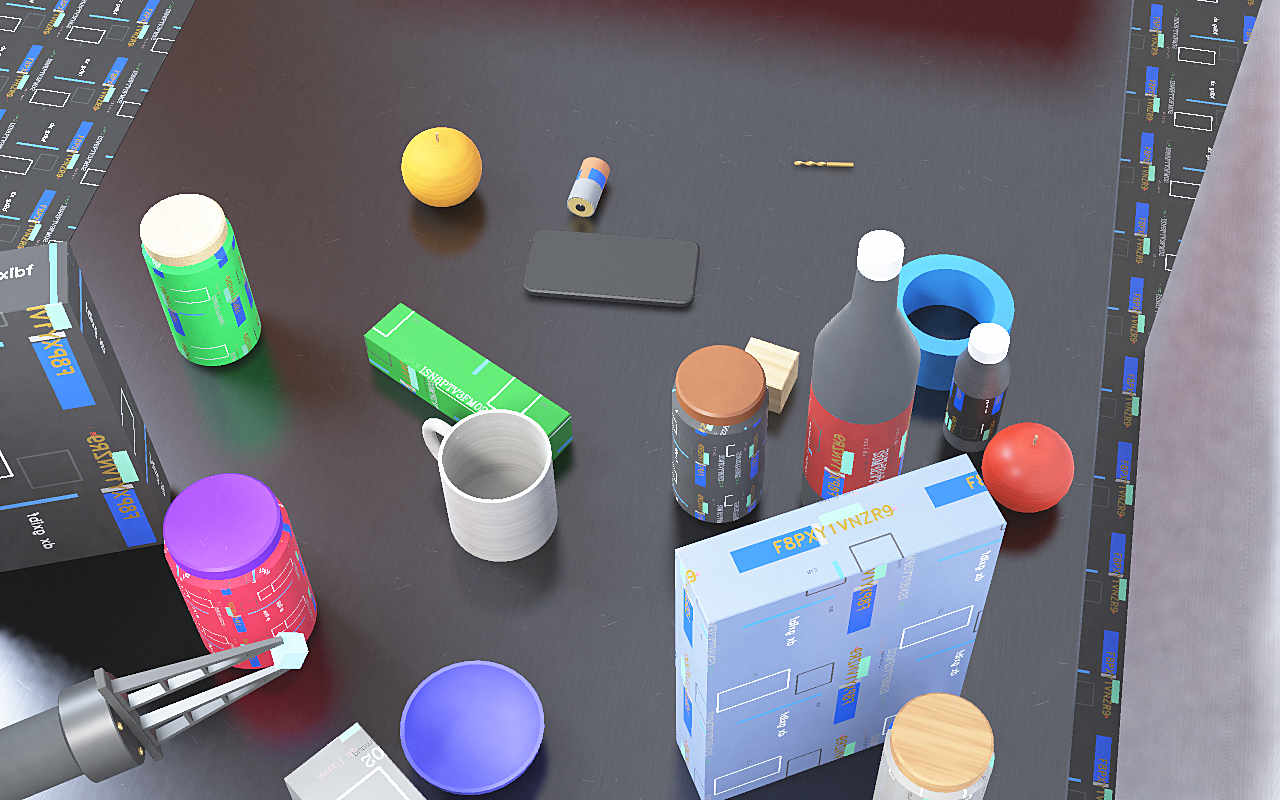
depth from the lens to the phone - 1.6 m.
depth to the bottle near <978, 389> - 1.4 m.
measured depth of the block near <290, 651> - 1.2 m.
